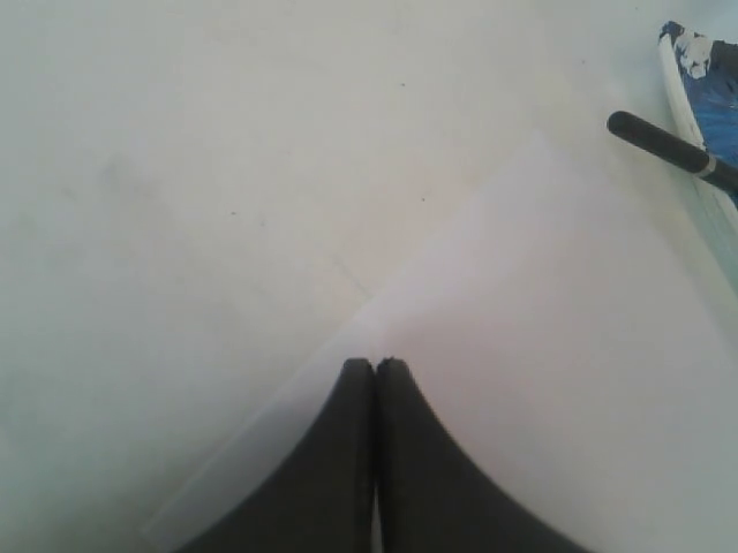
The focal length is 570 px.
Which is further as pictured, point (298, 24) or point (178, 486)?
point (298, 24)

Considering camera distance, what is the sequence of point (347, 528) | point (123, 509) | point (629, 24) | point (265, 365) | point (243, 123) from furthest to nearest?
point (629, 24) > point (243, 123) > point (265, 365) > point (123, 509) > point (347, 528)

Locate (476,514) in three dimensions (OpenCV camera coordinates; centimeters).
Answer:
(1.3, 3.1, 6.6)

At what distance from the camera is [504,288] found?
0.541ft

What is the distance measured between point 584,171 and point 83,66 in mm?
177

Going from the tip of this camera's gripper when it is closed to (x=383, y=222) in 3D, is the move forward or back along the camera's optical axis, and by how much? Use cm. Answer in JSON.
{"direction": "forward", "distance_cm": 3.4}

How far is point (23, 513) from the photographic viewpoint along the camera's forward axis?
8.6 centimetres

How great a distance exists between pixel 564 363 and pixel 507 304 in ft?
0.074

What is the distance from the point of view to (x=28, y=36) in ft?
0.419

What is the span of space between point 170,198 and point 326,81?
2.69 inches

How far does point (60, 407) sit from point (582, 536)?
11.6 cm

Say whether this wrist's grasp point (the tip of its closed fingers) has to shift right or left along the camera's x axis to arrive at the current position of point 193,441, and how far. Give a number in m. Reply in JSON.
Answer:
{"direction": "left", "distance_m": 0.033}

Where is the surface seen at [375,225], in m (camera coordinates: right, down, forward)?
(0.002, -0.007, 0.152)

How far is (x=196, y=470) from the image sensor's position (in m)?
0.100

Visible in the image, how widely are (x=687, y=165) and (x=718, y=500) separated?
0.129 m

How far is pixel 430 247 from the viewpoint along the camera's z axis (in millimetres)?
158

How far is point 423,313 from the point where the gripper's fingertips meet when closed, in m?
0.032

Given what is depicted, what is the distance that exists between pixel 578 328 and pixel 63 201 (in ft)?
0.462

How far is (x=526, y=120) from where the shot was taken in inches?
8.67

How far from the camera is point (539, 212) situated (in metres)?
0.194

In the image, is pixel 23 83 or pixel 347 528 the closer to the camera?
pixel 347 528

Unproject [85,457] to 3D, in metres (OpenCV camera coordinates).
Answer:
(-0.046, 0.034, 0.093)

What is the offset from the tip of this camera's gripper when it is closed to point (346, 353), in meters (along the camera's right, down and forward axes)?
(-0.007, -0.009, 0.008)

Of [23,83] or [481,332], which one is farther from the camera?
[481,332]

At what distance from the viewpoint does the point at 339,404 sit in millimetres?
94

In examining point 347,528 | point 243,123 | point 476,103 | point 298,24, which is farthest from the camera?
point 476,103

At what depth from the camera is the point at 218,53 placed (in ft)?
0.506
